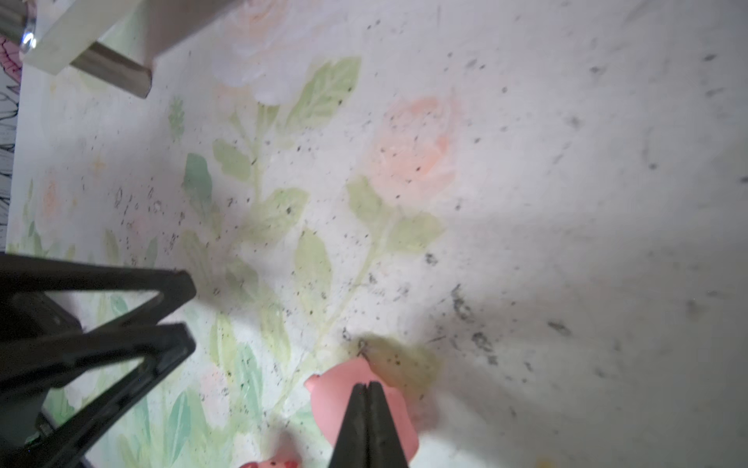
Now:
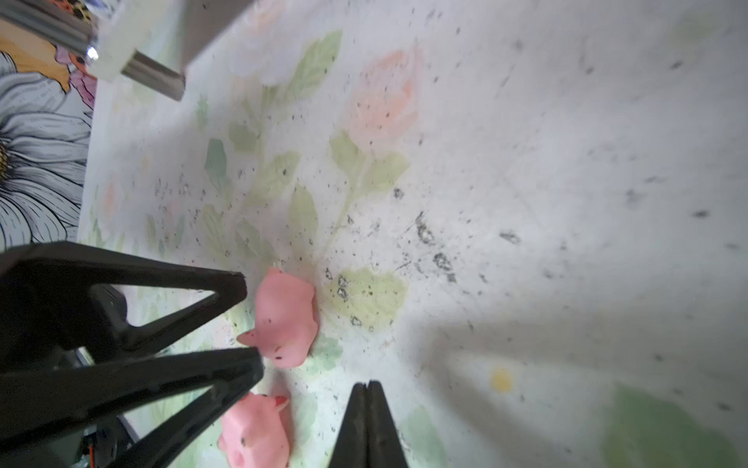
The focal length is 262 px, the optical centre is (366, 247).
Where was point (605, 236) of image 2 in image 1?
[662, 343]
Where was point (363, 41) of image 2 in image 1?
[388, 77]
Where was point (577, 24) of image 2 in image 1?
[641, 113]
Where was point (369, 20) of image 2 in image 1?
[395, 54]
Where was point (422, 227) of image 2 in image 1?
[459, 301]
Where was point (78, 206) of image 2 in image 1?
[6, 201]
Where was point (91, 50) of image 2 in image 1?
[29, 36]
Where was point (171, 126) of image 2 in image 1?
[134, 128]
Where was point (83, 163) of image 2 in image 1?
[10, 149]
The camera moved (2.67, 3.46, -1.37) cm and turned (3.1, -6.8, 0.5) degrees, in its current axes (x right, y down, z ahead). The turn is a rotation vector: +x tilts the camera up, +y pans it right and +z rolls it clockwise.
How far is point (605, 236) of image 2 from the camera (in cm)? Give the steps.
In image 1: (662, 343)
Lens distortion: small
Corrected for the turn = (662, 343) rotated by (-3.1, 6.8, -0.5) degrees = (754, 374)
Shift in x = 754 - 605 = 149 px
Pixels from centre = 754 - 366 = 388 px
Depth = (focal length * move right - pixels from centre * move ahead) / shift = (262 * 2.67 - 388 * (-1.37)) / 149 = (699.54 - (-531.56)) / 149 = 1231.1 / 149 = 8.3 cm
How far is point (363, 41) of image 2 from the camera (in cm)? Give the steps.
In image 1: (388, 77)
Lens distortion: small, but non-square pixels can throw off triangulation
Depth by eye ~ 14.3 cm
